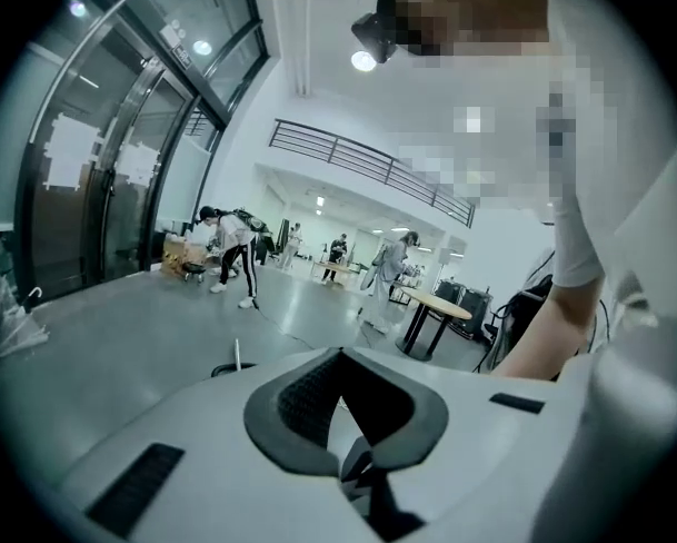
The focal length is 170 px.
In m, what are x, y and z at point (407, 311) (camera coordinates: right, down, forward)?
(1.847, 1.066, 4.264)

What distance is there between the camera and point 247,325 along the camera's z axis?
161.7 cm

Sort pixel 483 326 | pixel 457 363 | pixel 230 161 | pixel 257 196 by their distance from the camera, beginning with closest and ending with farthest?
pixel 457 363 → pixel 230 161 → pixel 483 326 → pixel 257 196

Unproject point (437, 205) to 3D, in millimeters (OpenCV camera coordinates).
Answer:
(3050, -2034, 4532)

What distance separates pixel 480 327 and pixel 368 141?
5680 mm

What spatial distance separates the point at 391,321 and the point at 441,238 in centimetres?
329.4

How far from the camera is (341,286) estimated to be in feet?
16.379

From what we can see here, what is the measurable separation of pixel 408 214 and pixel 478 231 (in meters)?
2.597

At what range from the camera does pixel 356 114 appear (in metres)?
3.646

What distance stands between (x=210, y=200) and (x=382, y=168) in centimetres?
416.1

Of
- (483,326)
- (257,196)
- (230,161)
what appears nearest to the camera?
(230,161)

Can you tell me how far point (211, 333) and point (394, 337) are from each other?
2.371 meters

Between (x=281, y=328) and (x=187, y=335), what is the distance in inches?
38.04

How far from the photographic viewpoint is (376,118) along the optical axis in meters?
3.713

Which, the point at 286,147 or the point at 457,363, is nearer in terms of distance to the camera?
the point at 457,363

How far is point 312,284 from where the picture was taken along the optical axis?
4.264 metres

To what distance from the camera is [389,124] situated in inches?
148.91

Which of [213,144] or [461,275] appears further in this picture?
[461,275]

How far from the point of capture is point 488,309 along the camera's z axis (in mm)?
3288

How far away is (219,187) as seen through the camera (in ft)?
8.371

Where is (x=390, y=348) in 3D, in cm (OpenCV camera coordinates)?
(69.3, 103.1, 207.1)

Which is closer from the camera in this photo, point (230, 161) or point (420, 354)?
point (420, 354)

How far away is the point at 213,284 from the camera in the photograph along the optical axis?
7.168 feet
